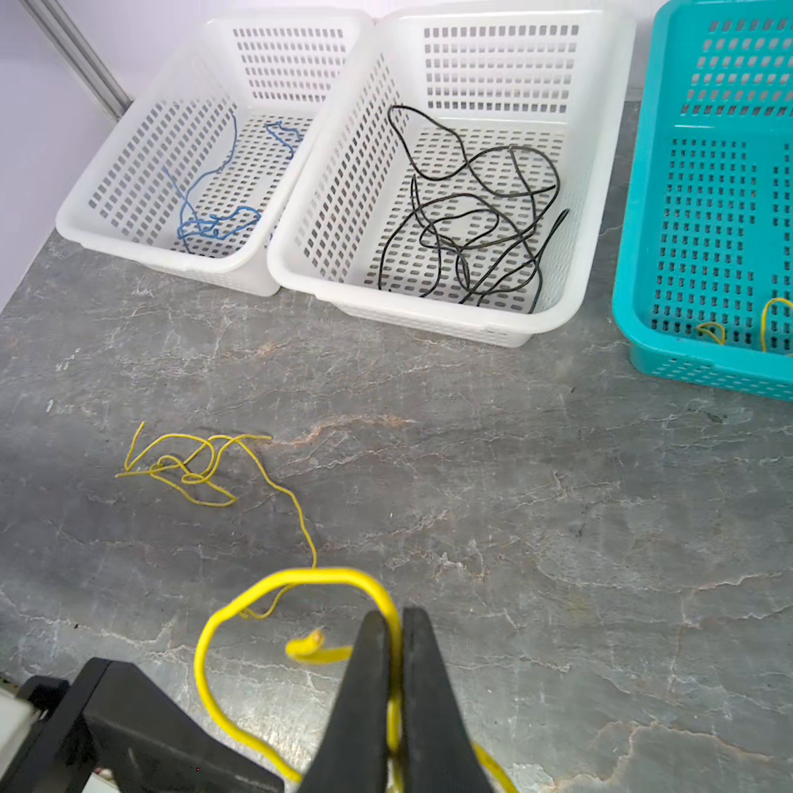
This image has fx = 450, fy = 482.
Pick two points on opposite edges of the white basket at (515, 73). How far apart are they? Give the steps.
Real size ~ 26.9 cm
Edge pixels: (323, 127), (607, 185)
Apparent size = sqrt((607 - 323)**2 + (185 - 127)**2) = 290 px
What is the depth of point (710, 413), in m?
0.363
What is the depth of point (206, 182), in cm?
60.5
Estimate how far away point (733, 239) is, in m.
0.412
